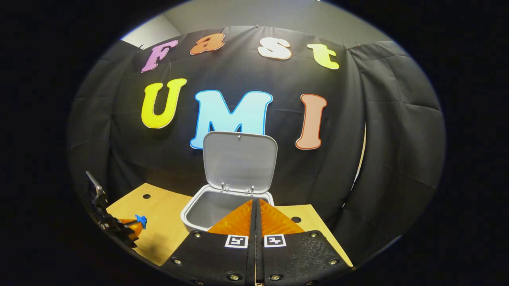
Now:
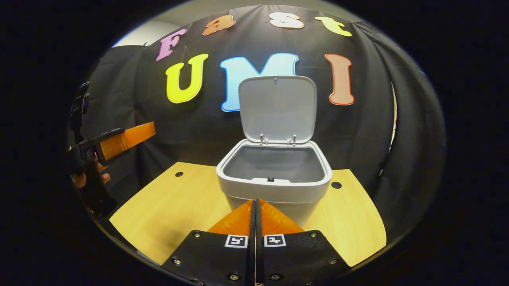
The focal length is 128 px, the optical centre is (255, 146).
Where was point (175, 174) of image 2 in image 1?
[143, 196]
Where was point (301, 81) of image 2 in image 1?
[263, 139]
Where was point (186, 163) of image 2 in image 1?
[153, 186]
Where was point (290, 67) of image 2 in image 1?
[263, 109]
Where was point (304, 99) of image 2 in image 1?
[264, 156]
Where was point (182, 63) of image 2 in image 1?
[161, 84]
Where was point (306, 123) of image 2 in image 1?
[264, 176]
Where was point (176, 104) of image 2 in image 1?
[148, 128]
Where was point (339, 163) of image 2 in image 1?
[301, 199]
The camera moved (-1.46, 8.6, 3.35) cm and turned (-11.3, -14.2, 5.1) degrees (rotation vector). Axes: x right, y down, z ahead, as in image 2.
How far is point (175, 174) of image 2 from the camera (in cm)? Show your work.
Same point in image 1: (143, 196)
Lens distortion: too large to triangulate
Estimated depth ≈ 63.7 cm
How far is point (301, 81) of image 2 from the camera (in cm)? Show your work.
Same point in image 1: (263, 139)
Lens distortion: too large to triangulate
Estimated depth ≈ 24.1 cm
